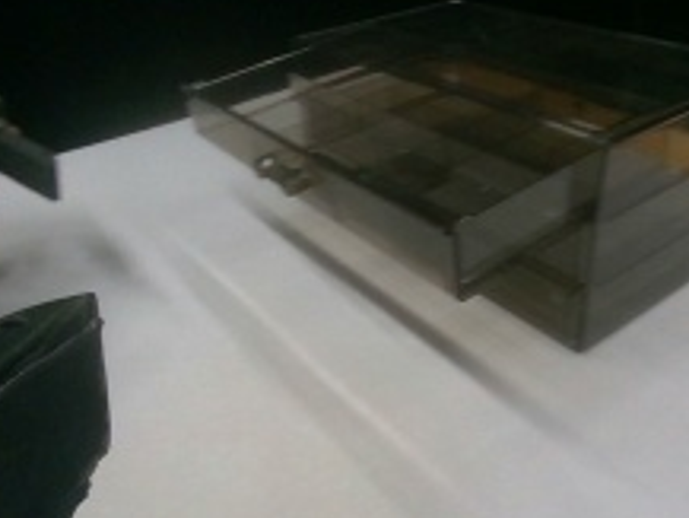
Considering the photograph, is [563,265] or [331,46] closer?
[563,265]

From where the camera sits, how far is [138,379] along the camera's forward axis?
1.096ft

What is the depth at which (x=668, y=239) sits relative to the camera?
1.041 ft

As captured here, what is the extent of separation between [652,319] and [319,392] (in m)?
0.166

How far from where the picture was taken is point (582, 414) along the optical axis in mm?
285

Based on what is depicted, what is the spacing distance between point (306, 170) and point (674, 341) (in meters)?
0.188

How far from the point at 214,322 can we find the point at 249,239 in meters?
0.083

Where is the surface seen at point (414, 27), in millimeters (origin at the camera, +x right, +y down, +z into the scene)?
(47, -153, 460)

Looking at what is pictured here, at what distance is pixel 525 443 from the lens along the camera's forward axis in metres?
0.275

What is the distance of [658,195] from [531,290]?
70mm

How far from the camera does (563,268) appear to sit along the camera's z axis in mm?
300

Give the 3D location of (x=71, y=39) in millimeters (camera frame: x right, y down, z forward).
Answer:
(-246, -198, 638)

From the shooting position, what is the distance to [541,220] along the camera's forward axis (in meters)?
0.262

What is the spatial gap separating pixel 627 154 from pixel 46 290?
12.76 inches

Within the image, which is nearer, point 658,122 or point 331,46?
point 658,122

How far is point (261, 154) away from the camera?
340mm

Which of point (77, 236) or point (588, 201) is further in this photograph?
point (77, 236)

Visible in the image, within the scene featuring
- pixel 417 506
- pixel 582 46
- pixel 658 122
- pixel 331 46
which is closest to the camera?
pixel 417 506

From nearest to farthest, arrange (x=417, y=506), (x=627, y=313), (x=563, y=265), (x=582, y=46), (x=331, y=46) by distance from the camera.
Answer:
(x=417, y=506)
(x=563, y=265)
(x=627, y=313)
(x=582, y=46)
(x=331, y=46)

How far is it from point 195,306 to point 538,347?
183 mm

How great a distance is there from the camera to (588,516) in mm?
243

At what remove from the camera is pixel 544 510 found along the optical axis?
0.811ft

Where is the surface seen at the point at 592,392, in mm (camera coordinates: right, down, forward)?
(108, 58, 295)
